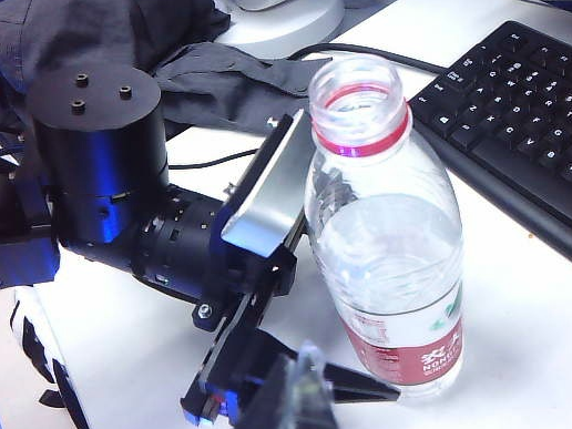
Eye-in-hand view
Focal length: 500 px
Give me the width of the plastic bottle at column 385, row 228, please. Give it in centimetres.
5.7
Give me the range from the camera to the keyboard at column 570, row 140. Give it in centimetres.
37.2
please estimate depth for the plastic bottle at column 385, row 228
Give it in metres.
0.176
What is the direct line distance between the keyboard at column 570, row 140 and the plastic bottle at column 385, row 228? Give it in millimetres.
252
